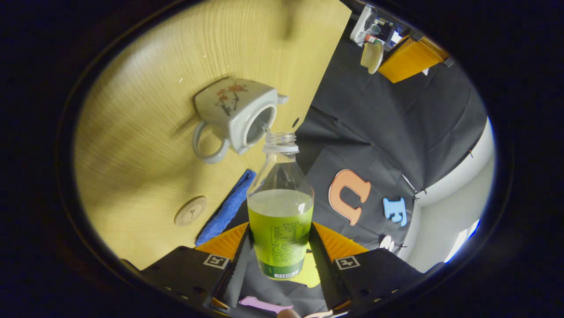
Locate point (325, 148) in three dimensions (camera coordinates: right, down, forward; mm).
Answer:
(256, -100, 829)

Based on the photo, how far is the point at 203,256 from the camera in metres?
0.060

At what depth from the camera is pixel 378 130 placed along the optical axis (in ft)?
2.770

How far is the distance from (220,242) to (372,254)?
11.6cm

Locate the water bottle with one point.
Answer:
[280,207]

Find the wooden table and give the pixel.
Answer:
[145, 97]

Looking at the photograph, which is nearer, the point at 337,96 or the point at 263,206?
the point at 263,206

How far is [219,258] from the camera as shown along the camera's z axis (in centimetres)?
6.3

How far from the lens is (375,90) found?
615mm

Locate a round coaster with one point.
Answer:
(190, 211)

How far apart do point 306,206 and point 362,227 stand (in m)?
0.856

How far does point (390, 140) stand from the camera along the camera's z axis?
0.852m

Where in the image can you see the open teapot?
[233, 115]

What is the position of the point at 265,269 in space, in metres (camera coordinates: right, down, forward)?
(-0.021, 0.142, 0.119)

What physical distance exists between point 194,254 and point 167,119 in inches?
6.68

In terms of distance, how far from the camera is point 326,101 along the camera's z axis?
2.963 feet

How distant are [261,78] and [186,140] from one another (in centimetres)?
21.0

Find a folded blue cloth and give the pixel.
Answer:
(225, 209)

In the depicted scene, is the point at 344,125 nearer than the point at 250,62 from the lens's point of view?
No

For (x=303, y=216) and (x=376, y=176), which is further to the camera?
(x=376, y=176)

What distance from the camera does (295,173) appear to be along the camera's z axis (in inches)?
4.73

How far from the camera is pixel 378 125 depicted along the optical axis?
814mm
